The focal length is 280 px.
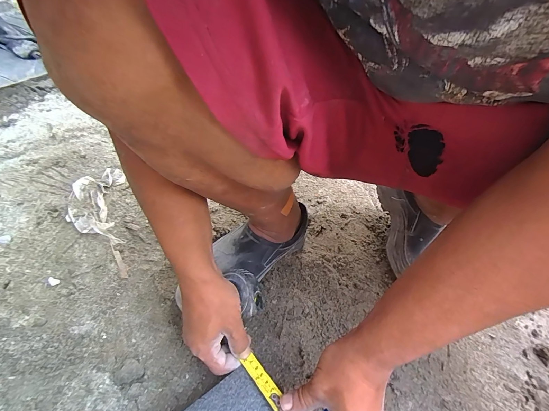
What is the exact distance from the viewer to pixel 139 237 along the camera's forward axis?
511 mm

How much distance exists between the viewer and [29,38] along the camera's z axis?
905mm

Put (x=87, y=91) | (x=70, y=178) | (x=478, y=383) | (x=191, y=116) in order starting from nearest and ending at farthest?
(x=87, y=91) → (x=191, y=116) → (x=478, y=383) → (x=70, y=178)

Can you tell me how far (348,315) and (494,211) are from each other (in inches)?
12.88

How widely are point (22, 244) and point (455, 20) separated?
24.80 inches

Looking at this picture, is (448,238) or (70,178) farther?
(70,178)

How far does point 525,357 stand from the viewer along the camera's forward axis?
47.2 centimetres

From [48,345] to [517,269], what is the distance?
52.5 cm

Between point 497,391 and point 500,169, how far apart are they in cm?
37.8

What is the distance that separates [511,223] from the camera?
19.5cm

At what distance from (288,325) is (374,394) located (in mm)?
197

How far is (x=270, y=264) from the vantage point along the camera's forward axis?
0.459m

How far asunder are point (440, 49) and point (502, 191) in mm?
122

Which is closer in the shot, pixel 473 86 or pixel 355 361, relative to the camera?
pixel 473 86

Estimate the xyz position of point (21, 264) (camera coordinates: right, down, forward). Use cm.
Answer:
(-41.0, 9.6, 44.3)

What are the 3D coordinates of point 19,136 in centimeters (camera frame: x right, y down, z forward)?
(-61.6, -16.5, 65.9)

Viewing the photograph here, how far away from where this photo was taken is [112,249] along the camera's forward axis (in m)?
0.479

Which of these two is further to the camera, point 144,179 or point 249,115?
point 144,179

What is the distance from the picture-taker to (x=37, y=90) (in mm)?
784

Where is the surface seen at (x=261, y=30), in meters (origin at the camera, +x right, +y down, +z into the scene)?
(-0.007, -0.092, 0.146)

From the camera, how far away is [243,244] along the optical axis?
450 millimetres

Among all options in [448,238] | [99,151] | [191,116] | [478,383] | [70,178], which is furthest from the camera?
[99,151]

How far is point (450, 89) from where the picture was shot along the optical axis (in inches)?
8.48
